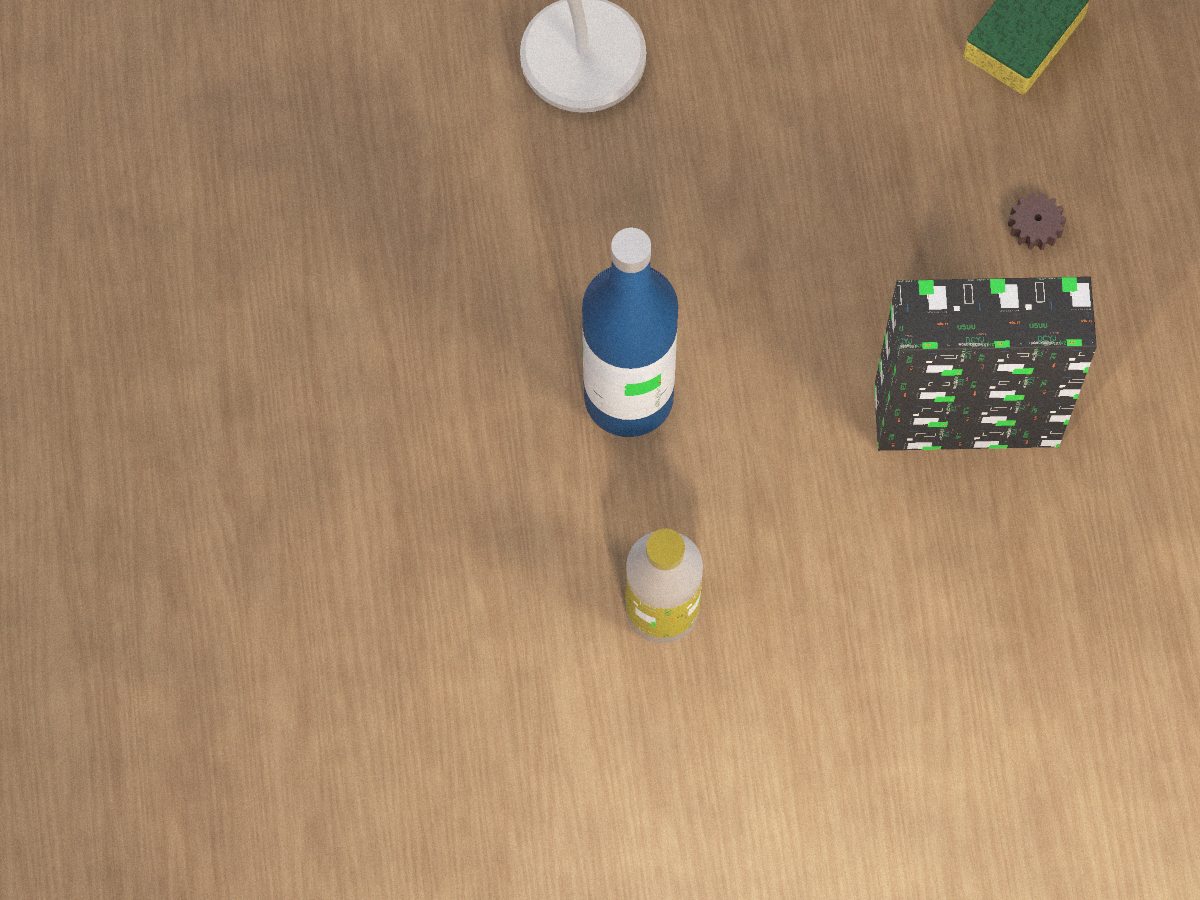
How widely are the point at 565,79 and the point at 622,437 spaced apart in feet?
1.09

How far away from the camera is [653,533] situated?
2.40 meters

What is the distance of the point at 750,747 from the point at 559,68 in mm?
629

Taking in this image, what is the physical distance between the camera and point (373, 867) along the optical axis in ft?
8.09

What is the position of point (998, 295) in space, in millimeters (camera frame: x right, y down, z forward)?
(310, -120, 2405)

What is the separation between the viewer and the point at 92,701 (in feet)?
8.26

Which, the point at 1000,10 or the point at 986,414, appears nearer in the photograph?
the point at 986,414

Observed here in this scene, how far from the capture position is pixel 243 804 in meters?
2.48

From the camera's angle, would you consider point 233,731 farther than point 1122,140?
No

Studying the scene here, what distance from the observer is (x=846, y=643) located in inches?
99.69

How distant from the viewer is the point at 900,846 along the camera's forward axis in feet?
8.11

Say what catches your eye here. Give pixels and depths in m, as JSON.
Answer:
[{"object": "box", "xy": [983, 362], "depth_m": 2.416}]

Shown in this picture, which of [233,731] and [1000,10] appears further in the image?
[1000,10]

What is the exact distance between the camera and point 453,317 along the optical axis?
263.8 centimetres

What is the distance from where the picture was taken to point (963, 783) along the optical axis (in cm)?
249.0

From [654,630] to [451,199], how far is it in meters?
0.44

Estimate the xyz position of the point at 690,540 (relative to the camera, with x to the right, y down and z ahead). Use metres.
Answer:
(0.072, 0.072, 2.450)

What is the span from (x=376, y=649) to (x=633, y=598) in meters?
0.23
